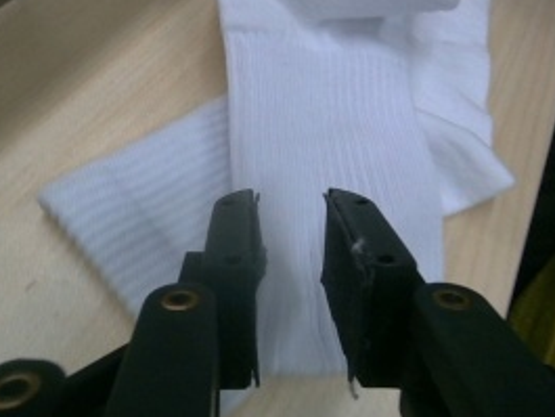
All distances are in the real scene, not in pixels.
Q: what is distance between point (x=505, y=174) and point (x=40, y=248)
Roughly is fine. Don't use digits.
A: fifteen centimetres
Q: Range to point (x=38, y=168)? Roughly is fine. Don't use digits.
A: twelve centimetres
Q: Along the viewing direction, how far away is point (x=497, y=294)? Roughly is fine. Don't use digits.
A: sixteen centimetres
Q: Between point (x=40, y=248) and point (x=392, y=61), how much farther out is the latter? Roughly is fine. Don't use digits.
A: six centimetres
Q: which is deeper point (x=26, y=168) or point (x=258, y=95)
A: point (x=258, y=95)
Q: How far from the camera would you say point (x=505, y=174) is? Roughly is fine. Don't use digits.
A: seventeen centimetres
